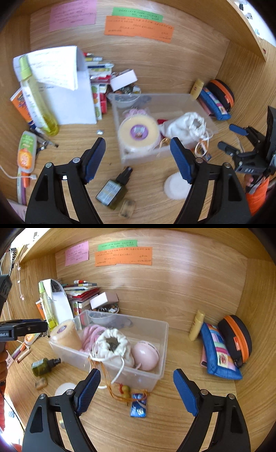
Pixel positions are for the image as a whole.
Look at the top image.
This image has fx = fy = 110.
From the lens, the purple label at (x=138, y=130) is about 0.169 m away.
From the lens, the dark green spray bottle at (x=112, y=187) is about 0.138 m away.
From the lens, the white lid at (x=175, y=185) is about 0.161 m away.
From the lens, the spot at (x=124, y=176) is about 0.166 m away.
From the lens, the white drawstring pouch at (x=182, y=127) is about 0.210 m away.
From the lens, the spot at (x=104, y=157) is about 0.215 m away.
